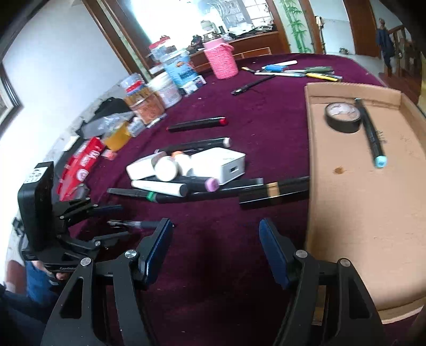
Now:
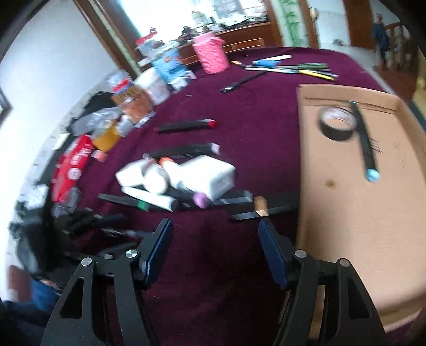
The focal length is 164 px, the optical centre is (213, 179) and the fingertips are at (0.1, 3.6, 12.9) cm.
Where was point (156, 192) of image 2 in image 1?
[166, 180]
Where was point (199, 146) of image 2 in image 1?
[210, 140]
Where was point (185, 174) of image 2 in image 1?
[196, 163]
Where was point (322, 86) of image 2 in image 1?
[326, 83]
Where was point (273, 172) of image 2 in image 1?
[284, 161]
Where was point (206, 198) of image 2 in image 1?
[217, 183]
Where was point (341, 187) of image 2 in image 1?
[350, 173]
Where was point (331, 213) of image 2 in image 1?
[340, 199]
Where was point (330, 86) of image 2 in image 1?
[335, 84]
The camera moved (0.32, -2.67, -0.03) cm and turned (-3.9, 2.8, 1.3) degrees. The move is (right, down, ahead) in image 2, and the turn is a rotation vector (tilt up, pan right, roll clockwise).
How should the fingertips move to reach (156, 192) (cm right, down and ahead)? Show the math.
Match in image 1: (166, 180)
Lens distortion: small
Without the rotation = (166, 180) rotated by (3.9, -2.8, -1.3) degrees = (157, 170)
Shift in y = 170 - 192 = -22 px
Pixels from centre = 170 - 179 = -9 px
Depth = (focal length × move down - pixels from centre × move ahead) / shift = (164 × (-2.67) - (-9) × (-0.03)) / (-22) = (-437.88 - 0.27) / (-22) = -438.15 / (-22) = 19.9 cm
Right of the camera ≈ -7.3 cm
Down from the camera ≈ 1.6 cm
Offset = (right, down, depth) - fingertips = (-7.3, 1.6, 19.9) - (0.1, 3.6, 12.9) = (-7.4, -2.0, 7.0) cm
Would closing now pinch that exact spot? no
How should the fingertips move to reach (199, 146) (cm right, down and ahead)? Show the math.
Match in image 1: (210, 140)
Lens distortion: small
Without the rotation = (210, 140) rotated by (3.9, -2.8, -1.3) degrees = (201, 128)
Shift in y = 128 - 146 = -18 px
Pixels from centre = 128 - 179 = -51 px
Depth = (focal length × move down - pixels from centre × move ahead) / shift = (164 × (-2.67) - (-51) × (-0.03)) / (-18) = (-437.88 - 1.53) / (-18) = -439.41 / (-18) = 24.4 cm
Right of the camera ≈ -2.3 cm
Down from the camera ≈ -5.1 cm
Offset = (right, down, depth) - fingertips = (-2.3, -5.1, 24.4) - (0.1, 3.6, 12.9) = (-2.4, -8.7, 11.5) cm
Would closing now pinch that exact spot? no
